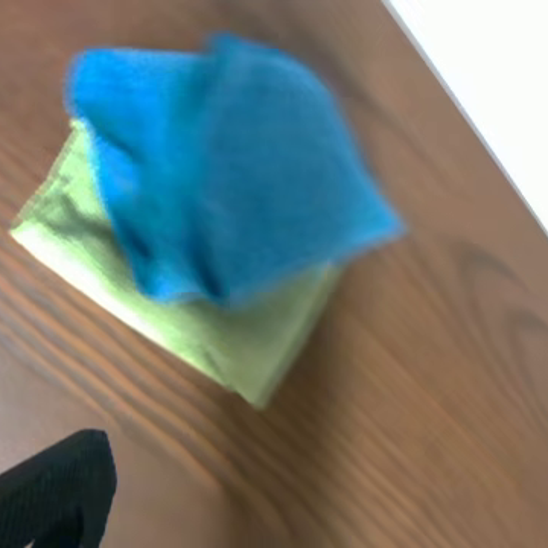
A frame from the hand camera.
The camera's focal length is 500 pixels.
Are the gripper fingertips closer than 0.09 m to the blue cloth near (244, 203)? Answer yes or no. Answer: No
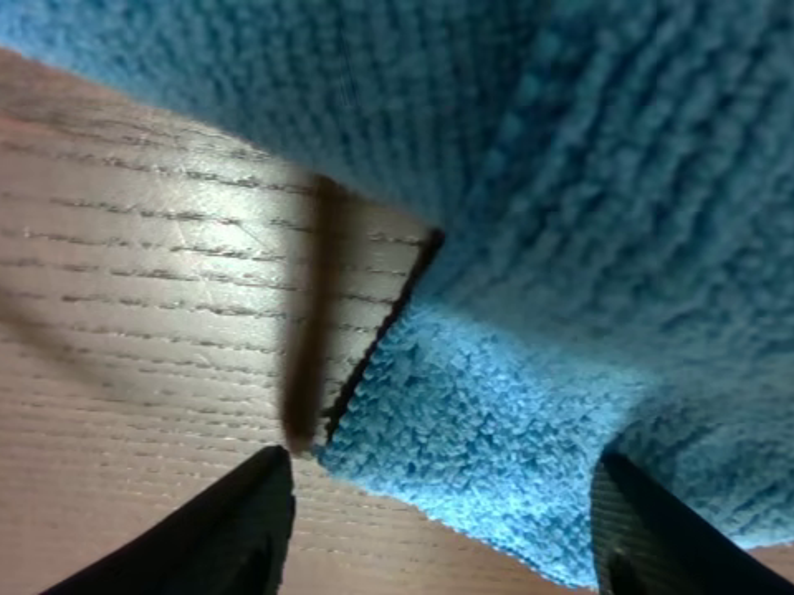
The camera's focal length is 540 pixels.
Are the gripper fingertips closer than 0.04 m to the blue cloth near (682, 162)? Answer yes or no. Answer: No
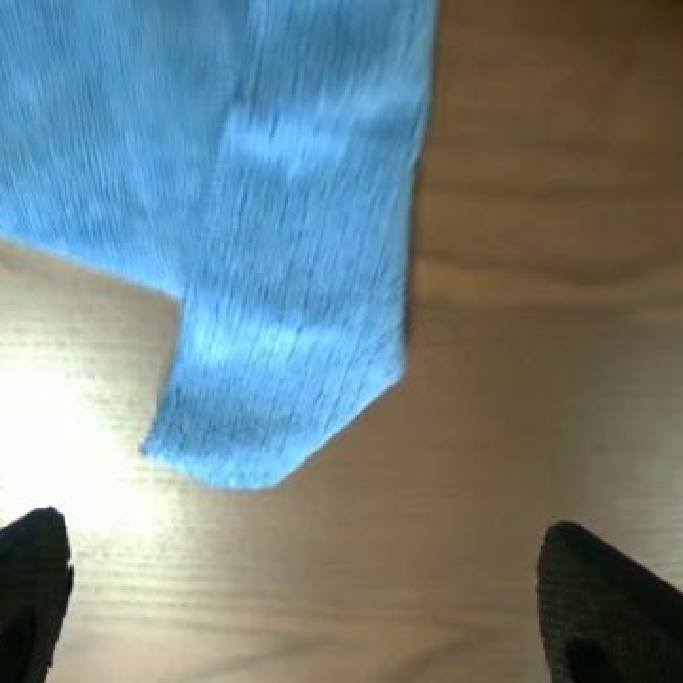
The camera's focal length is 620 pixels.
Are the gripper fingertips closer than 0.1 m to the blue cloth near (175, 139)? Answer yes or no. Answer: No
